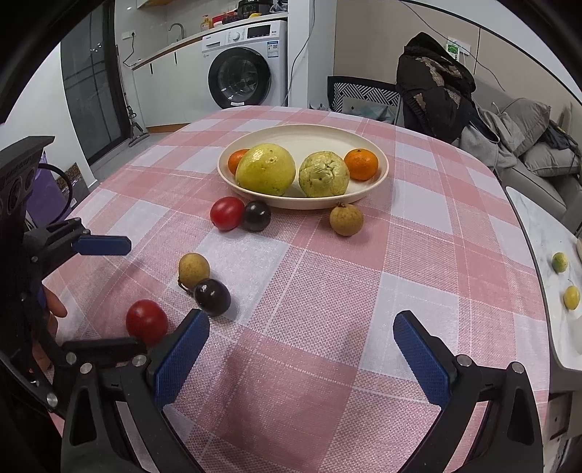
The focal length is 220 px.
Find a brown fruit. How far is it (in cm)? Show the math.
Pixel: (346, 219)
Edge pixels: (334, 208), (359, 231)
Size in the image = √((359 − 334)² + (231 − 208)²) = 34 px
True size ≈ 2.7 cm
Distance = focal length × true size ÷ size in the image = 220 × 2.7 ÷ 34 = 17.5 cm
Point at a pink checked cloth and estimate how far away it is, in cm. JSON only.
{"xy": [302, 380], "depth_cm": 11.6}
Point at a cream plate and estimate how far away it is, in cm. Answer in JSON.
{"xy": [302, 140], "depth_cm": 30.3}
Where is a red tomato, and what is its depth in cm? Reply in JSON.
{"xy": [227, 211], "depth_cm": 17.7}
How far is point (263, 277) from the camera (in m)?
0.16
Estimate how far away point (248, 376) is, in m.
0.12
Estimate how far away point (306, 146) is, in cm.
29.3
